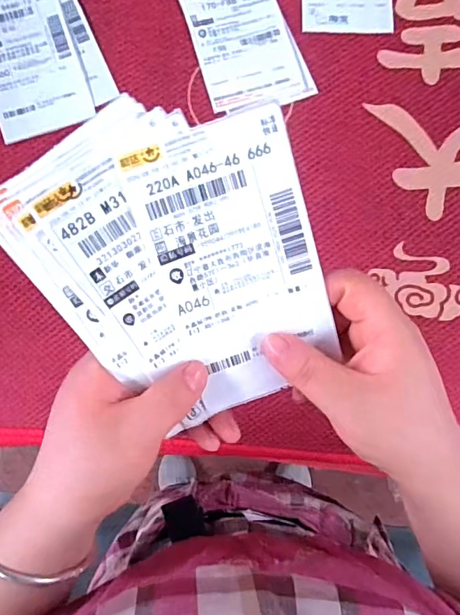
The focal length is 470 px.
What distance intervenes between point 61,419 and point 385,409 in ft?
0.51

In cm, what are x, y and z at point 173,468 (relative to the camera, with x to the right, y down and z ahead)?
(-14.2, 40.5, 115.1)

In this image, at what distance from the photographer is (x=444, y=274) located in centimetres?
38.2

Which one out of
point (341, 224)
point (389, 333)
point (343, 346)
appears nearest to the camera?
point (389, 333)

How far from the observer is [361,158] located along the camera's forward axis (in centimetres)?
39.5

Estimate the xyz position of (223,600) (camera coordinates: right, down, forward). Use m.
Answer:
(-0.003, 0.139, 0.212)

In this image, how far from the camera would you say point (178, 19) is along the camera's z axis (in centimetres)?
41.5

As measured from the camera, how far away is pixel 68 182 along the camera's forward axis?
0.20m

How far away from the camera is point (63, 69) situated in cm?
40.0

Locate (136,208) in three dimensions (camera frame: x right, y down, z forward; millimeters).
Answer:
(-41, -43, 212)

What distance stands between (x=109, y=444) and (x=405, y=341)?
14.6cm

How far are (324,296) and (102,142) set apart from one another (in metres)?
0.12

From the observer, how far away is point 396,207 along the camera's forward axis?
0.39 meters

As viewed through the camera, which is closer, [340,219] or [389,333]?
[389,333]

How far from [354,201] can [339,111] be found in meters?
0.08

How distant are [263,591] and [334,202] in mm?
286

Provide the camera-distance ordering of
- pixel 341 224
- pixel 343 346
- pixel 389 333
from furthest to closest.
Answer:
pixel 341 224 > pixel 343 346 > pixel 389 333

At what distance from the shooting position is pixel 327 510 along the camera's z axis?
0.44m

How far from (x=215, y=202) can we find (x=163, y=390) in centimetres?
9.0

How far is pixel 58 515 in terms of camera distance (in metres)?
0.22

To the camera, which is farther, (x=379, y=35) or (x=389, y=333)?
(x=379, y=35)

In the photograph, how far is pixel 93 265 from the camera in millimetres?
212

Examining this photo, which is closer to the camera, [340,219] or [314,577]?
[314,577]
